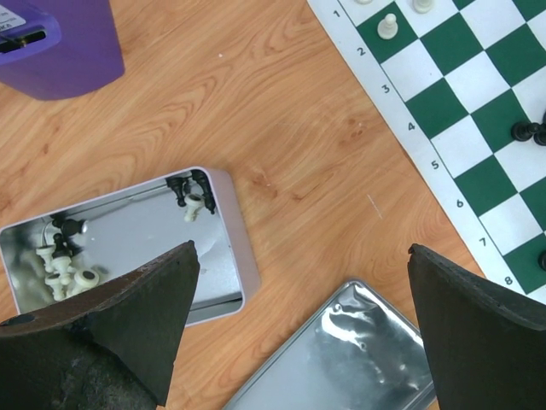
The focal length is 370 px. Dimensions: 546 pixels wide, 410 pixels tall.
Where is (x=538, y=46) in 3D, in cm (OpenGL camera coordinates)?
(20.8, 12.4, -26.9)

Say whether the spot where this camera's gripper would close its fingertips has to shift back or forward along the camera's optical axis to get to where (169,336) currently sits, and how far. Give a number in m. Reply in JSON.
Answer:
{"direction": "back", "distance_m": 0.028}

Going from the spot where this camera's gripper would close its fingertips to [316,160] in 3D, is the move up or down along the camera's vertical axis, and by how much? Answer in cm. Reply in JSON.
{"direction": "up", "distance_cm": 5.7}

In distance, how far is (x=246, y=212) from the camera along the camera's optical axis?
0.33 meters

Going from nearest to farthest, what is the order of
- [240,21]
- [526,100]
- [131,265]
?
[526,100], [240,21], [131,265]

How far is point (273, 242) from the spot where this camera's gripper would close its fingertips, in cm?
17.3

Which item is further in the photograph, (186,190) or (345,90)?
(186,190)

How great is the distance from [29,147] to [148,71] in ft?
0.45

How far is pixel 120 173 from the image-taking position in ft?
1.14

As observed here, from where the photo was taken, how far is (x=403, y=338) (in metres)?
0.30

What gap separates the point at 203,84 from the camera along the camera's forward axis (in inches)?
12.93

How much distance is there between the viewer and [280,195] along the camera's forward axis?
31.8 centimetres

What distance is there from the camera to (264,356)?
0.33 metres

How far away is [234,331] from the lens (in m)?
0.33

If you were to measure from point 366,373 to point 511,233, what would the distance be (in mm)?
167

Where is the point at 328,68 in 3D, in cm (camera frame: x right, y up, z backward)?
(4.6, 11.4, -30.5)

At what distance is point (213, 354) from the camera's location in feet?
1.10

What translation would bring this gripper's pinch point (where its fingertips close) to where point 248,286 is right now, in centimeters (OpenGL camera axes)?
(-3.1, -4.4, -14.1)

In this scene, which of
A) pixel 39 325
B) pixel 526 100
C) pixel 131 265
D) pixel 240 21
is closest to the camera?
pixel 39 325

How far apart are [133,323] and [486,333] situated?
87 millimetres

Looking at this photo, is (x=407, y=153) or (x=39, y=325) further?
(x=407, y=153)

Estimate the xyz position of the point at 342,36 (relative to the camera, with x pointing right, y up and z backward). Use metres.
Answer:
(0.058, 0.139, -0.301)

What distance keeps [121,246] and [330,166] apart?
204mm

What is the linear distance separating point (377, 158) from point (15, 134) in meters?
0.34

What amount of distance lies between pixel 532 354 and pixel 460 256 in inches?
9.74

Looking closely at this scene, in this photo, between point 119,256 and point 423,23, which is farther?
point 119,256

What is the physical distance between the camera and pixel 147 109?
34.0cm
